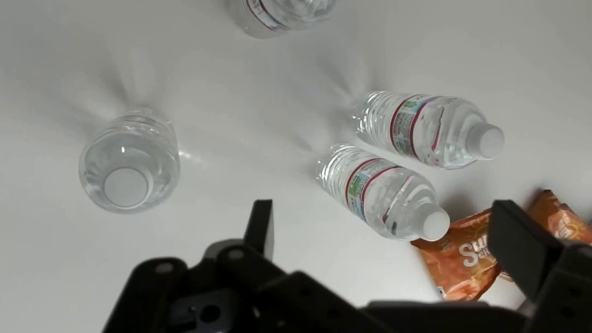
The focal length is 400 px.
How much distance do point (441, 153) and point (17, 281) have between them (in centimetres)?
43.4

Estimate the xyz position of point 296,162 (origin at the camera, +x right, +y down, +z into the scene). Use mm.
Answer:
(1, -4, 477)

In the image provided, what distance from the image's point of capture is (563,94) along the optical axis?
579 millimetres

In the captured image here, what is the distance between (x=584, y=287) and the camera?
90 millimetres

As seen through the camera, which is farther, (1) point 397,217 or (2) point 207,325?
(1) point 397,217

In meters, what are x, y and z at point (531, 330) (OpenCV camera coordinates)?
(0.045, 0.031, 0.076)

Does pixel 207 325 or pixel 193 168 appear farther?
pixel 193 168

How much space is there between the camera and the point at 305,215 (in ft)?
1.630

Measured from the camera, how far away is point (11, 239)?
0.405m

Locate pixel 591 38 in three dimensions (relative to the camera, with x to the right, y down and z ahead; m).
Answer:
(0.429, -0.186, 0.571)

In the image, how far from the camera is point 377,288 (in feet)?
1.836

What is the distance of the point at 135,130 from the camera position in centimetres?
28.2

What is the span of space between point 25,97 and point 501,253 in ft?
1.355

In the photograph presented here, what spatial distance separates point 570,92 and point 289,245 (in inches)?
18.53

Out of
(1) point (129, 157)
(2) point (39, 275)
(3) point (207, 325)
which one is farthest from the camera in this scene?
(2) point (39, 275)

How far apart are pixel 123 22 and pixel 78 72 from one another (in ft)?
0.207

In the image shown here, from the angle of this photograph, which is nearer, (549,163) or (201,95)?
(201,95)

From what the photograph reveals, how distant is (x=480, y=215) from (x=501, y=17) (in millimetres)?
264

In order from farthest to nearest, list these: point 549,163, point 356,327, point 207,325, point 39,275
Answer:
point 549,163 > point 39,275 > point 207,325 > point 356,327

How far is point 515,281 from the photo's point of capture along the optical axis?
13.7cm

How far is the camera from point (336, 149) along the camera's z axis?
471 mm

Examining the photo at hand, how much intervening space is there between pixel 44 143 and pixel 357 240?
0.372 meters

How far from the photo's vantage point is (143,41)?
15.66 inches
